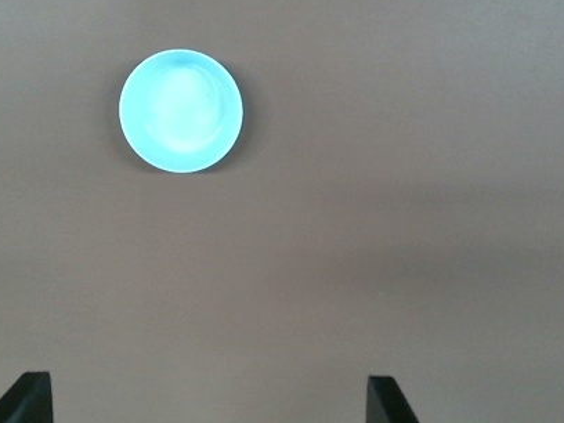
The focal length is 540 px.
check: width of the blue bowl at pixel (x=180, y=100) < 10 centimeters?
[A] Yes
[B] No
B

